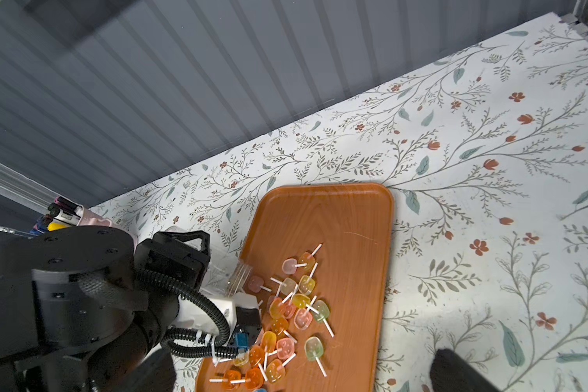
Relative to the gripper, how far over to the left or right is the candies seen at (304, 319)? Answer in millimetres. Count right as positive.
Answer: -5
How far forward until the jaws are level with the candies seen at (304, 319)? Answer in millimetres.
Answer: 172
